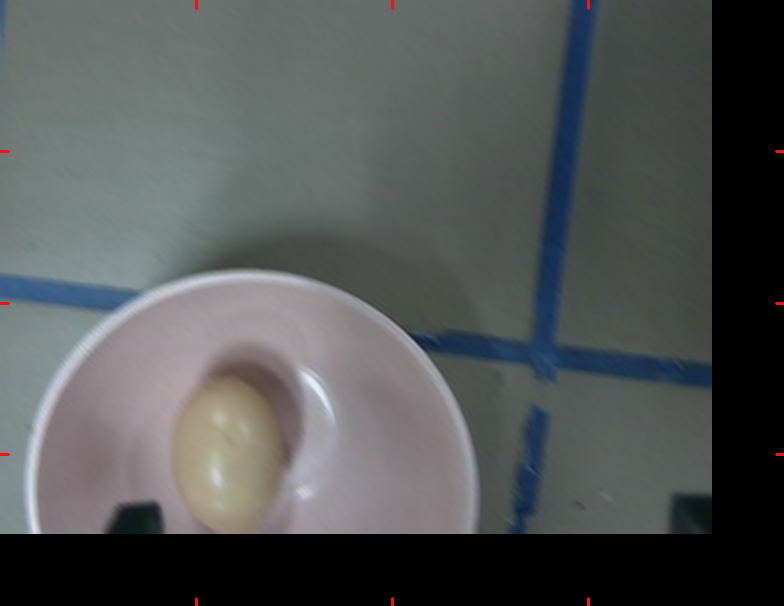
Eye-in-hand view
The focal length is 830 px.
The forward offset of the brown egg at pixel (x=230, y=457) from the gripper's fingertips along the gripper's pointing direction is thirteen centimetres.
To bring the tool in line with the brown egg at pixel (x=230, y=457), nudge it left.
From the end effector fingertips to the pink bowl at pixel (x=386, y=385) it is fifteen centimetres.
